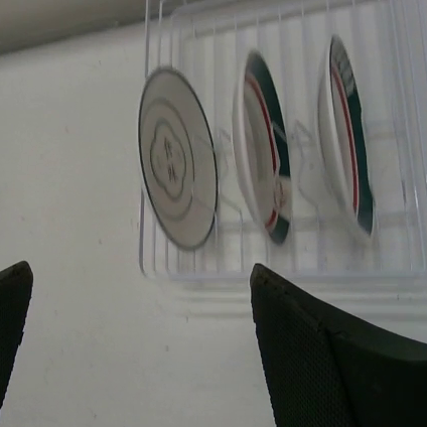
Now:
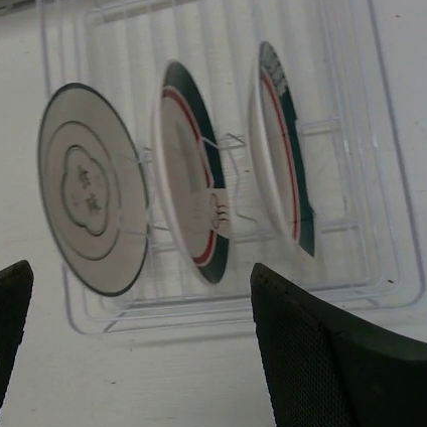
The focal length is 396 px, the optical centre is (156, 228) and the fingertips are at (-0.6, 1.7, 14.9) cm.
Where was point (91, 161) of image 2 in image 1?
[174, 137]
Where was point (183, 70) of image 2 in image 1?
[261, 61]
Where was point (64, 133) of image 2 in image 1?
[156, 107]
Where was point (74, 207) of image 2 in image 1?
[158, 170]
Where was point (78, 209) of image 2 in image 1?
[161, 173]
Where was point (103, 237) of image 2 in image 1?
[178, 202]
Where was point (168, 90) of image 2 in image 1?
[248, 75]
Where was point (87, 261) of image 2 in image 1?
[164, 217]
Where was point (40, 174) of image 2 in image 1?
[139, 134]
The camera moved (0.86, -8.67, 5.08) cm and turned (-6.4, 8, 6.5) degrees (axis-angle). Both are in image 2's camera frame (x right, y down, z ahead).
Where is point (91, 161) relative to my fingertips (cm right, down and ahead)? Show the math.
In image 1: (174, 137)
Lens distortion: small
With the camera's turn undone = (174, 137) rotated by (6.4, -8, -6.5) degrees = (105, 90)
Shift in y = 90 - 161 = -71 px
Pixels from centre = 90 - 228 = -138 px
Depth = (focal length * move down - pixels from centre * move ahead) / shift = (396 * (-8.67) - (-138) * 5.08) / (-71) = (-3433.32 - (-701.04)) / (-71) = -2732.28 / (-71) = 38.5 cm
Right of the camera = (x - centre x) * depth / focal length = (91 - 156) * 38.5 / 396 = -6.3 cm
Down from the camera = (y - centre y) * depth / focal length = (161 - 228) * 38.5 / 396 = -6.5 cm
Offset = (right, down, depth) - fingertips = (-6.3, -6.5, 38.5) - (-0.6, 1.7, 14.9) = (-5.7, -8.2, 23.6) cm
Between the fingers? no
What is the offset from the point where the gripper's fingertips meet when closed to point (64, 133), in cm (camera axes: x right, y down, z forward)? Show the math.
In image 1: (156, 107)
Lens distortion: small
With the camera's turn undone = (156, 107) rotated by (6.4, -8, -6.5) degrees = (82, 59)
Shift in y = 59 - 133 = -74 px
Pixels from centre = 59 - 228 = -169 px
Depth = (focal length * move down - pixels from centre * move ahead) / shift = (396 * (-8.67) - (-169) * 5.08) / (-74) = (-3433.32 - (-858.52)) / (-74) = -2574.8 / (-74) = 34.8 cm
Right of the camera = (x - centre x) * depth / focal length = (64 - 156) * 34.8 / 396 = -8.1 cm
Down from the camera = (y - centre y) * depth / focal length = (133 - 228) * 34.8 / 396 = -8.3 cm
Offset = (right, down, depth) - fingertips = (-8.1, -8.3, 34.8) - (-0.6, 1.7, 14.9) = (-7.5, -10.0, 19.9) cm
Between the fingers? no
